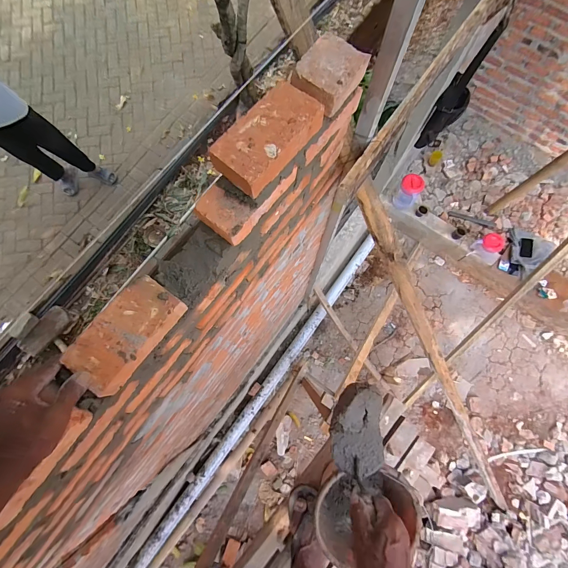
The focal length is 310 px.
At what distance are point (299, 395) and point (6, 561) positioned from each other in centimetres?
200.7

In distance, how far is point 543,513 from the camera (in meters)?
1.966

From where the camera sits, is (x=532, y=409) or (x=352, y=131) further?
(x=532, y=409)

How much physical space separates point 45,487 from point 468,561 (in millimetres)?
2463

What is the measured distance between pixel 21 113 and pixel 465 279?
3.307 metres

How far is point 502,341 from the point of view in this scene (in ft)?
7.554

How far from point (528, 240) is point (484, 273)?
37.8cm

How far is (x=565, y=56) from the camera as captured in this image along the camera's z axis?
188.2 cm

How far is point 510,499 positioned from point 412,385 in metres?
0.907

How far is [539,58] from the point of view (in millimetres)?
1969

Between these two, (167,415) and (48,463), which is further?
(167,415)

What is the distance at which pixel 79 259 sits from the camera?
2364 mm

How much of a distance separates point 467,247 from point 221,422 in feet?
6.968

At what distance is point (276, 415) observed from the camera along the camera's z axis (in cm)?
139.3

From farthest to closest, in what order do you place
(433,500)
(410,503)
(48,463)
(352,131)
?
1. (433,500)
2. (410,503)
3. (352,131)
4. (48,463)

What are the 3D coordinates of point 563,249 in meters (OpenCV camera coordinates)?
(1.204, -0.147, 1.337)

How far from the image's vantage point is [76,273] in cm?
237.6

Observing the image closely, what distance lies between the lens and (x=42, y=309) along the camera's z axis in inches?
90.63

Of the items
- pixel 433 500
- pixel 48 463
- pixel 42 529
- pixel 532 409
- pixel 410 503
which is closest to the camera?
pixel 48 463

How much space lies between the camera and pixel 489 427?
219.3 cm

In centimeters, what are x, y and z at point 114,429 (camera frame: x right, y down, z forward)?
(-27.9, 24.0, 51.0)

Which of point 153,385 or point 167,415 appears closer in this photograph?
point 153,385

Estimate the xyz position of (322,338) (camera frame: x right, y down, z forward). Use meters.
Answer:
(0.295, 0.425, 2.403)
